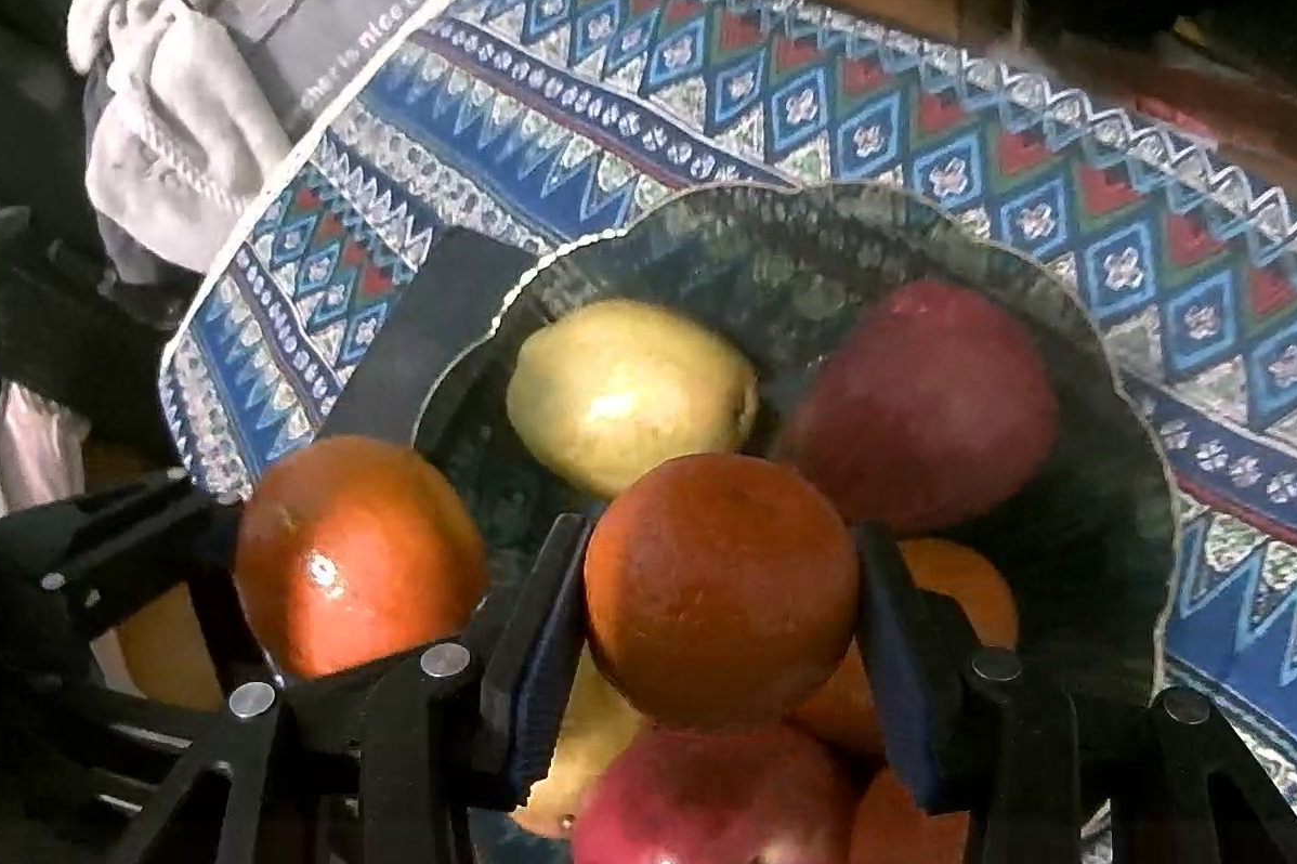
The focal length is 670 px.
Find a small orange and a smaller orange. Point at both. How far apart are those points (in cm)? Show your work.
Small orange: at (720, 575), depth: about 9.2 cm
Smaller orange: at (906, 859), depth: about 10.9 cm
Offset across the image: about 8.3 cm
Depth offset = 10.9 - 9.2 = 1.7 cm
Straight-line distance = sqrt(offset across the image^2 + depth offset^2) = sqrt(8.3^2 + 1.7^2) = 8.5 cm
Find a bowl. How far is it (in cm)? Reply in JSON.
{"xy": [768, 266], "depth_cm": 23.1}
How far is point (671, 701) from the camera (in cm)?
9.2
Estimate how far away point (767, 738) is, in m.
0.135
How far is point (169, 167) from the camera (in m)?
0.329
